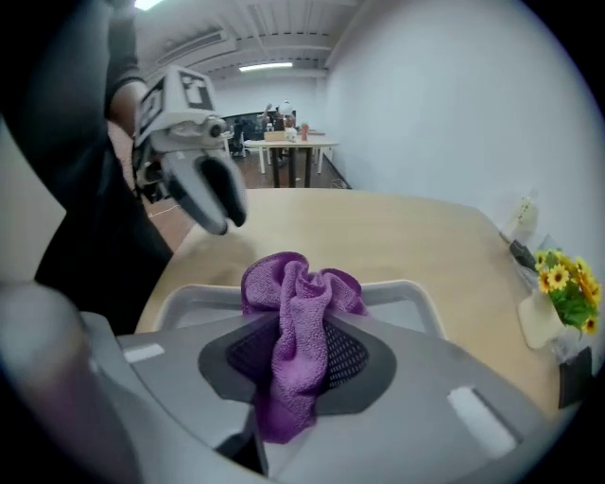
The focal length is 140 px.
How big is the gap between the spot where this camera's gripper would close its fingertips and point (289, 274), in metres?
0.03

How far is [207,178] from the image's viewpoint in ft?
0.51

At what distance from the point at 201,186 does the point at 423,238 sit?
0.35 m

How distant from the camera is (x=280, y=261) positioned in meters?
0.12

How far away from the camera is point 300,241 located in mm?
207

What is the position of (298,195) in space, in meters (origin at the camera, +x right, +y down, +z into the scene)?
(-0.007, -0.101, 0.317)

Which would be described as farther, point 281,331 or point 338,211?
point 338,211

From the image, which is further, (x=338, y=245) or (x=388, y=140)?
(x=388, y=140)

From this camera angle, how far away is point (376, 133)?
3.934 feet

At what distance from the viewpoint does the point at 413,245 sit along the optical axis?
206 millimetres

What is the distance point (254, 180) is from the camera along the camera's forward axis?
261.6cm

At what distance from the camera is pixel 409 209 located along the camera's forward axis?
29.4cm

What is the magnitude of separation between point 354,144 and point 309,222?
2151 millimetres

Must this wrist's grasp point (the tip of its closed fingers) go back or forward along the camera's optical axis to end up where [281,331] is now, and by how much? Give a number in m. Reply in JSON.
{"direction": "back", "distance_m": 0.022}

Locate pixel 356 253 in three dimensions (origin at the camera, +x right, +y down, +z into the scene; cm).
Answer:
(7.8, 2.0, 19.2)

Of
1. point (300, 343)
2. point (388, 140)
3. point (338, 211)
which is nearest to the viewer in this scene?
point (300, 343)

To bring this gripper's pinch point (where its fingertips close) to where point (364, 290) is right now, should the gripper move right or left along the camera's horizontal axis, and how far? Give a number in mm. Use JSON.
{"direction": "right", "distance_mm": 65}

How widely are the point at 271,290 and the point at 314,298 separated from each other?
0.03 metres

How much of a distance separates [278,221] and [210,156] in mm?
141

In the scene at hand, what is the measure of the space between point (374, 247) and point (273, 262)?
0.16m

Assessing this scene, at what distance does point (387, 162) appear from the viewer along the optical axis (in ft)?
3.65

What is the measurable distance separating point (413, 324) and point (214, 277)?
0.23 metres

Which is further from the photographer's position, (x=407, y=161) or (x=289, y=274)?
(x=407, y=161)

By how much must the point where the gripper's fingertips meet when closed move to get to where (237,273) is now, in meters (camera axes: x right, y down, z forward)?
(-0.071, -0.011, 0.058)

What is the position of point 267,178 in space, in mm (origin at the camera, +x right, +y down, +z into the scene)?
(-663, -1218, 2666)

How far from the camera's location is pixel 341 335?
0.228 ft

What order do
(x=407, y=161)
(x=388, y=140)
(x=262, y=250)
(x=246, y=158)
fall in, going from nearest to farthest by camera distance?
(x=262, y=250) < (x=407, y=161) < (x=388, y=140) < (x=246, y=158)
